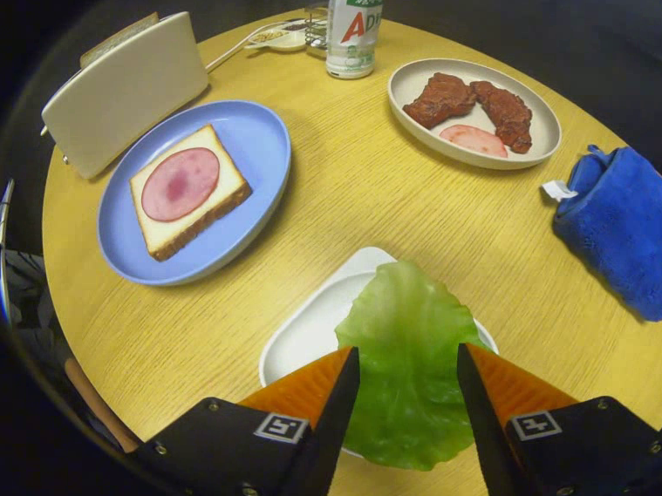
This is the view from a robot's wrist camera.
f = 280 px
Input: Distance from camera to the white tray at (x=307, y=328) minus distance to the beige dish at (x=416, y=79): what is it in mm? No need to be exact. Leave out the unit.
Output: -93
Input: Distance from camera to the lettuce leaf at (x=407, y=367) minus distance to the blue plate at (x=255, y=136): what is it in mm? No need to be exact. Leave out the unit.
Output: -112
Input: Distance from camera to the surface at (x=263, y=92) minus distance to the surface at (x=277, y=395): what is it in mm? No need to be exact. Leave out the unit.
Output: 199
